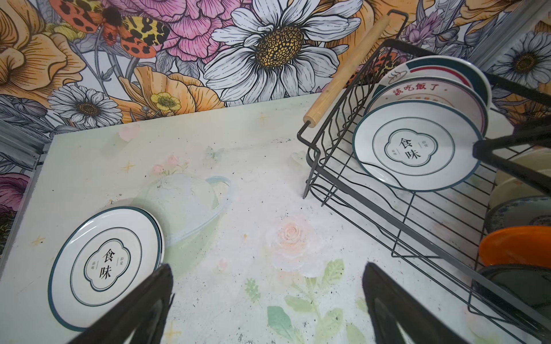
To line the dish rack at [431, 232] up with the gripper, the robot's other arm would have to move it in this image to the left.
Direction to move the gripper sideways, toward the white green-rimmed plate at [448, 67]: right.
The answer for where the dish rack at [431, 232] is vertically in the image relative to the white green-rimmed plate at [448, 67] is down.
